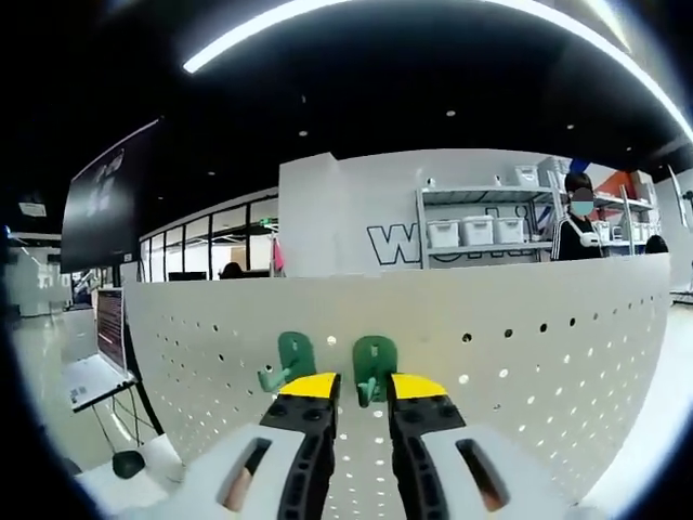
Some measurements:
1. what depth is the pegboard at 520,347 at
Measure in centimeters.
The depth is 10.5 cm.
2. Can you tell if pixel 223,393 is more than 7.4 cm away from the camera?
Yes
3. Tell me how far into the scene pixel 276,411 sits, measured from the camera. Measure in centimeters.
The camera is 6.6 cm from pixel 276,411.
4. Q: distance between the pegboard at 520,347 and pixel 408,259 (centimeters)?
Roughly 246.8 cm in a straight line.
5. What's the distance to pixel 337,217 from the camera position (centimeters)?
Roughly 262.4 cm from the viewpoint.
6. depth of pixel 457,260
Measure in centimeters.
234.2 cm or so.
